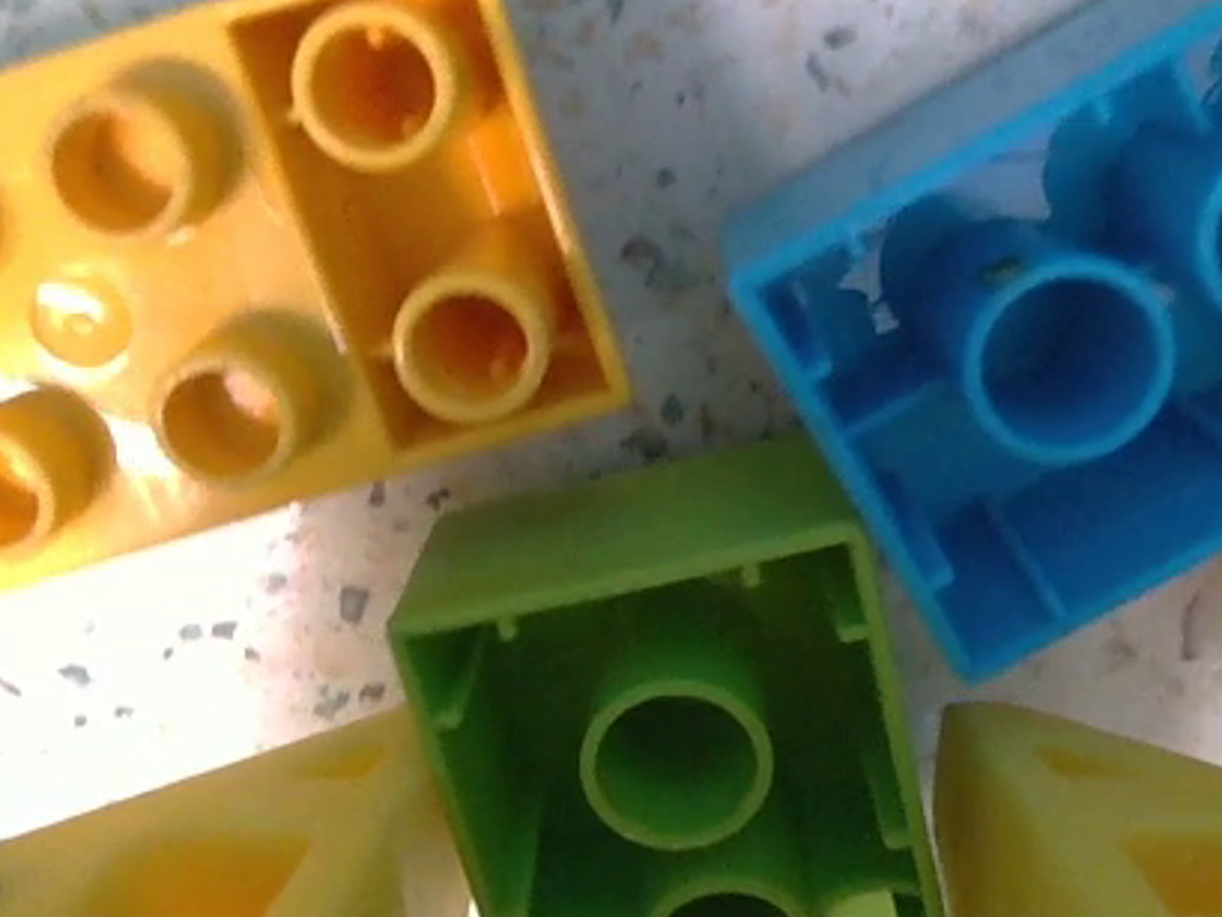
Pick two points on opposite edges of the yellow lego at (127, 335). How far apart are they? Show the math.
Real size ≈ 3.1 cm
Edges: (44, 57), (187, 532)
Apparent size = √((187 − 44)² + (532 − 57)²) = 496 px
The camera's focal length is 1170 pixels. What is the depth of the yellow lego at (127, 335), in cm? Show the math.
Depth = focal length × real size / apparent size = 1170 × 3.1 / 496 = 7.3 cm
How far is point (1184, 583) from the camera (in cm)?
10.0
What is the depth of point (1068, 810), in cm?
7.0
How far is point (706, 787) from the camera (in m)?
0.08
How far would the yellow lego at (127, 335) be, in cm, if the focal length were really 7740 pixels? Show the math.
Depth = focal length × real size / apparent size = 7740 × 3.1 / 496 = 48.4 cm
